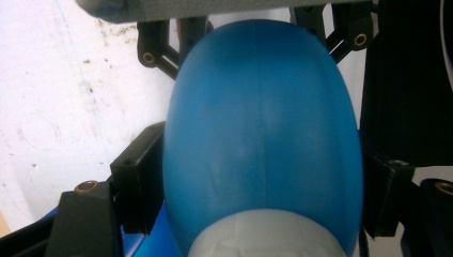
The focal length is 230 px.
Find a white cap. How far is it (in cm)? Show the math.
Location: (265, 232)
Endpoints: (201, 232), (329, 232)
Size in the image = 329 - 201 = 128 px
True size: about 3.1 cm
Depth = focal length * true size / size in the image = 230 * 3.1 / 128 = 5.6 cm
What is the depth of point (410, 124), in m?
0.318
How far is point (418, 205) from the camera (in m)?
0.063
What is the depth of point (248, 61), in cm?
6.7
